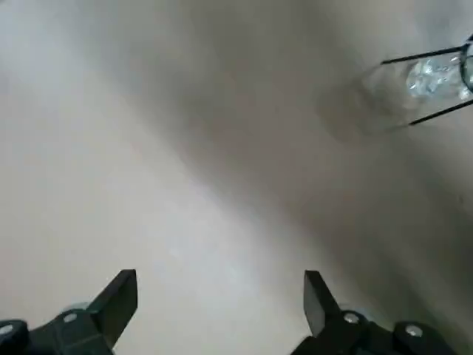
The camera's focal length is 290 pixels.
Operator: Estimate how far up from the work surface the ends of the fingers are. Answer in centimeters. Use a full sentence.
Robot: The fingertips are 29.2 cm off the work surface.
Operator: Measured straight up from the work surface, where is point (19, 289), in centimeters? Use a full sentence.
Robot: Point (19, 289) is 0.0 cm above the work surface.
